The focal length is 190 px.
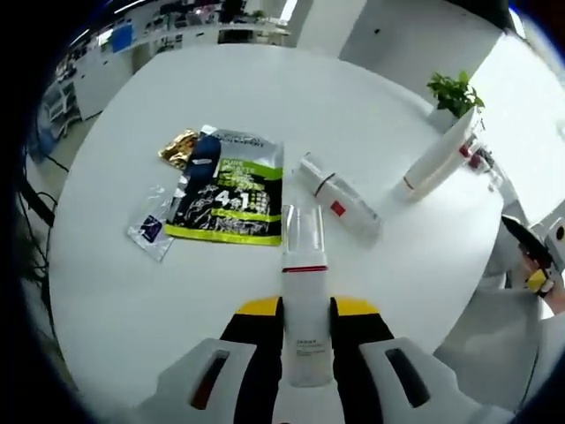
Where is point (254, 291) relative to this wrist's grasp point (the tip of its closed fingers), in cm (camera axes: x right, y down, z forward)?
(-3.7, 1.3, 2.3)

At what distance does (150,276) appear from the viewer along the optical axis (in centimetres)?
12.1

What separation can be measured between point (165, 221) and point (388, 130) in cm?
47.8

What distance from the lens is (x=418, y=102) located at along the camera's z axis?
894 mm

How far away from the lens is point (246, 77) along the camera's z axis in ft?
1.097

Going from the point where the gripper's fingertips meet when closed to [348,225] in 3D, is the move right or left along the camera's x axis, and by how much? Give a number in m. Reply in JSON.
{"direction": "right", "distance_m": 0.055}

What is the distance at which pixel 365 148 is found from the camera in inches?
11.90

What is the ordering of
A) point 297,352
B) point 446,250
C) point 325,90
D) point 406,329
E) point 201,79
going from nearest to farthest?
point 297,352
point 406,329
point 446,250
point 201,79
point 325,90

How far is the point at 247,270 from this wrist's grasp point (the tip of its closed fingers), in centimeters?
5.4

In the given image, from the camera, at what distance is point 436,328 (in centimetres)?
17.6

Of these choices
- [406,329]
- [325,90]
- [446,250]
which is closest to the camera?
[406,329]

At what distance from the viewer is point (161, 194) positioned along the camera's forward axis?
15.8 cm

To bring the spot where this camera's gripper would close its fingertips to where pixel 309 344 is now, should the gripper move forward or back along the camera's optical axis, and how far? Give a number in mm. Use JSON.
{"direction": "back", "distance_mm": 35}

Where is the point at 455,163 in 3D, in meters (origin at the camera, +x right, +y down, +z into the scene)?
(0.228, -0.080, 0.198)

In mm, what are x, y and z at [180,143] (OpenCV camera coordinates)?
(-157, -96, 192)

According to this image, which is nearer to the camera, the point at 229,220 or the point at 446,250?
the point at 229,220

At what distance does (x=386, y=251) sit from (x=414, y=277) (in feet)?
0.194

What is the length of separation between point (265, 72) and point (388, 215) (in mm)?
450

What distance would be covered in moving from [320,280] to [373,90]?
2.491ft

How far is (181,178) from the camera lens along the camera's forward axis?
17.0cm

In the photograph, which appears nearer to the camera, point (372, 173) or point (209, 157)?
point (209, 157)

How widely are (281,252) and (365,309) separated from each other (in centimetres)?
10.3

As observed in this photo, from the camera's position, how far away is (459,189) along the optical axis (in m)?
0.405

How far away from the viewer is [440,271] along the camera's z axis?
0.738ft

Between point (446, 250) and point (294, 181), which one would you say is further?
point (446, 250)

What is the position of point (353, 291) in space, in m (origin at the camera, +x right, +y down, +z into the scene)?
(0.053, 0.074, 0.174)

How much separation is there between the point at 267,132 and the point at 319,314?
0.242 metres
